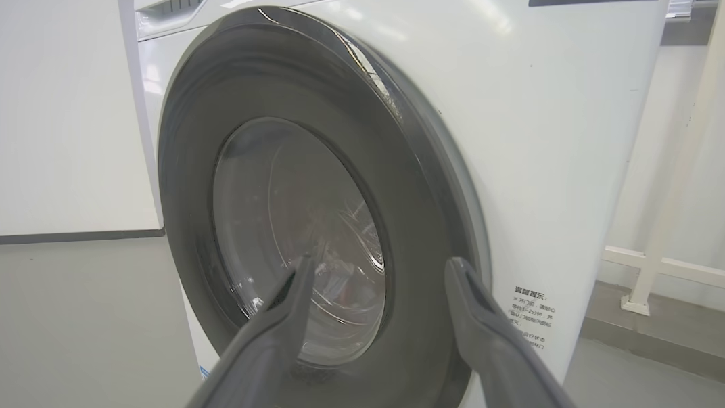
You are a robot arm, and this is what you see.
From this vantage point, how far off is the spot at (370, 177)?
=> 26.5 centimetres
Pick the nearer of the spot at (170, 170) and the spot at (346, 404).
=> the spot at (346, 404)
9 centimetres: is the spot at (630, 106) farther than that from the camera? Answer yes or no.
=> yes
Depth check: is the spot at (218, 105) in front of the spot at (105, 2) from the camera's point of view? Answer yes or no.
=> yes
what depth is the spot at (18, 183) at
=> 138.4 centimetres
